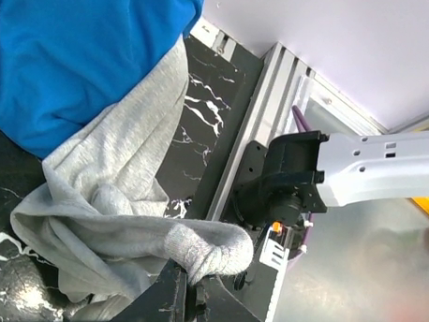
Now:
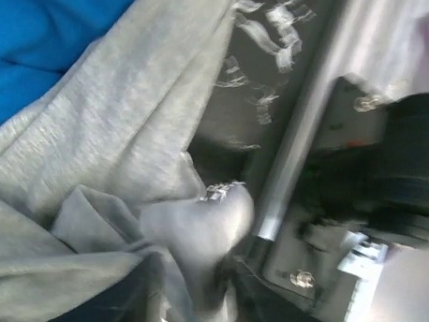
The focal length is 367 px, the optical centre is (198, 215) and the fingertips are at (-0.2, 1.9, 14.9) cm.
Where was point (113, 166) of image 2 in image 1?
[117, 176]
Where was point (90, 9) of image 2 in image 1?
[109, 90]
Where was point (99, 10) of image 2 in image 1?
[114, 91]
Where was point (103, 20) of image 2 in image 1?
[115, 96]
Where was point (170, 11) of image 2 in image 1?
[152, 93]
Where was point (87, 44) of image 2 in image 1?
[103, 109]
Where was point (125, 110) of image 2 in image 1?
[127, 143]
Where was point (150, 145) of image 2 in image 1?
[138, 165]
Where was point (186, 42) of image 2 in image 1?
[161, 108]
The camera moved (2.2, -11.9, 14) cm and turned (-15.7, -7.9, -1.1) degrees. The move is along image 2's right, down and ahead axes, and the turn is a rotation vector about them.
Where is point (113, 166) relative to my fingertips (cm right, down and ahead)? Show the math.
Same point in image 1: (117, 176)
Lens distortion: small
Corrected for the turn = (117, 176) rotated by (15.7, 7.9, 1.1) degrees = (167, 69)
Shift in y = 69 - 166 = -97 px
Pixels from centre = 69 - 215 = -146 px
Depth = (focal length * move down - pixels from centre * move ahead) / shift = (367 * (-11.9) - (-146) * 14) / (-97) = (-4367.3 - (-2044)) / (-97) = -2323.3 / (-97) = 24.0 cm
Right of the camera = (x - centre x) * depth / focal length = (113 - 198) * 24.0 / 367 = -5.6 cm
Down from the camera = (y - centre y) * depth / focal length = (166 - 215) * 24.0 / 367 = -3.2 cm
Offset = (right, down, depth) - fingertips = (-5.6, -3.2, 24.0) - (-0.2, 1.9, 14.9) = (-5.4, -5.1, 9.1) cm
Is that point where the fingertips would close? no
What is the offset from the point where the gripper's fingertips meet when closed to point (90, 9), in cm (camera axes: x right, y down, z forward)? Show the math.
Same point in image 1: (109, 90)
Lens distortion: small
Corrected for the turn = (109, 90) rotated by (15.7, 7.9, 1.1) degrees = (156, -34)
Shift in x = 156 - 90 = 66 px
Pixels from centre = 156 - 198 = -42 px
Depth = (focal length * move right - pixels from centre * move ahead) / shift = (367 * 2.2 - (-42) * 14) / 66 = (807.4 - (-588)) / 66 = 1395.4 / 66 = 21.1 cm
Right of the camera ~ -6.4 cm
Down from the camera ~ -11.9 cm
Offset = (right, down, depth) - fingertips = (-6.4, -11.9, 21.1) - (-0.2, 1.9, 14.9) = (-6.2, -13.8, 6.2) cm
Is that point where the fingertips would close? no
